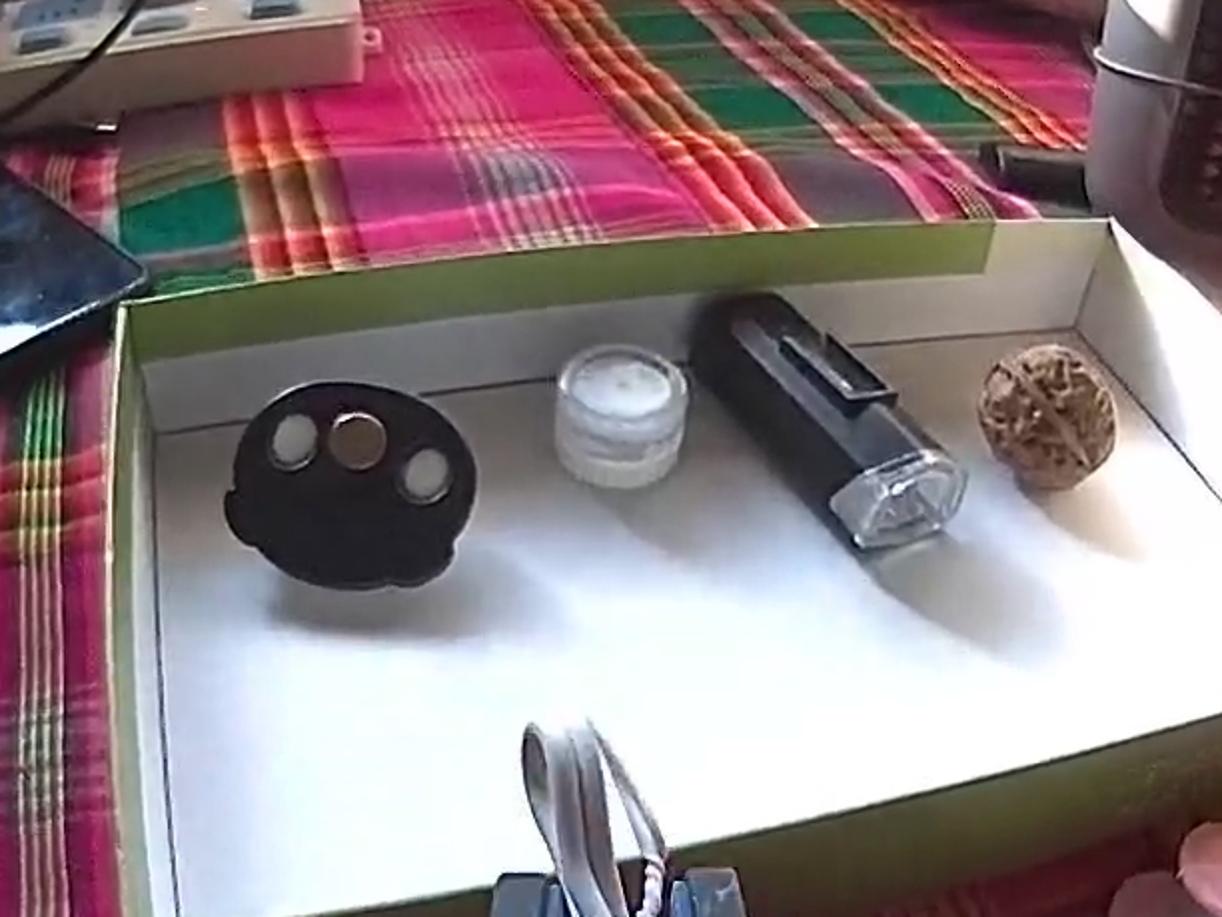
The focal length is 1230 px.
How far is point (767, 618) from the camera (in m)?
0.233
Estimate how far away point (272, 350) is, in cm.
25.0
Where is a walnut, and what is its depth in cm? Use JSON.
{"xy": [1049, 422], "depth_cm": 25.1}
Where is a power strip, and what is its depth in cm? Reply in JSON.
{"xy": [272, 24], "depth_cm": 37.4}
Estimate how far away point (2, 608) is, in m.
0.223
